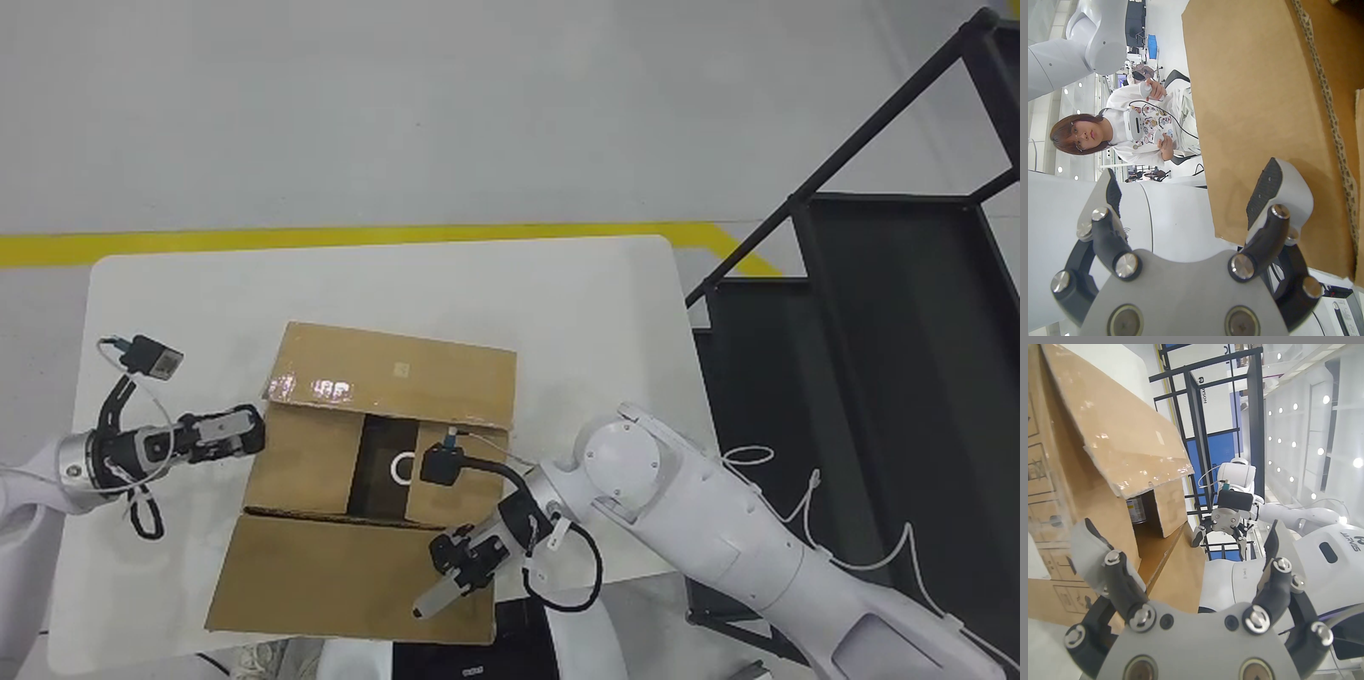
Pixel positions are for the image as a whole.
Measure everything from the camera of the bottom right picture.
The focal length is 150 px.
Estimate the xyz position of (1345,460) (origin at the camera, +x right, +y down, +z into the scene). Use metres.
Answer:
(3.783, -1.307, 3.569)

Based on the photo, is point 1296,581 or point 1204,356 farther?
point 1204,356

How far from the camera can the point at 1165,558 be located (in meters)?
0.249

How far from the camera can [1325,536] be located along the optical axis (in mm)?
388

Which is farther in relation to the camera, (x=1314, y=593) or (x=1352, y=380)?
(x=1352, y=380)

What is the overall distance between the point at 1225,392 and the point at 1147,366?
1251 millimetres

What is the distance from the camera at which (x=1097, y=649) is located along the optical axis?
0.060m

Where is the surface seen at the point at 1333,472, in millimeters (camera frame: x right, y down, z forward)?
(3817, -1086, 3975)

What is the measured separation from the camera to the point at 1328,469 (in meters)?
4.098

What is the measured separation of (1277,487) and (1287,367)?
3717 millimetres

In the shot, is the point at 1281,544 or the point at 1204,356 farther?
the point at 1204,356

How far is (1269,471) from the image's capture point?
5949 millimetres

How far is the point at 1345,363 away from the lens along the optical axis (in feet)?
9.672

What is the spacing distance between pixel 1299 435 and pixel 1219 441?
363.0 cm

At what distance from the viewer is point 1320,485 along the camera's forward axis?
4414mm

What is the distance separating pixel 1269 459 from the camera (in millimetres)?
5873

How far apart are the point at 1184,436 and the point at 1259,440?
2533 mm
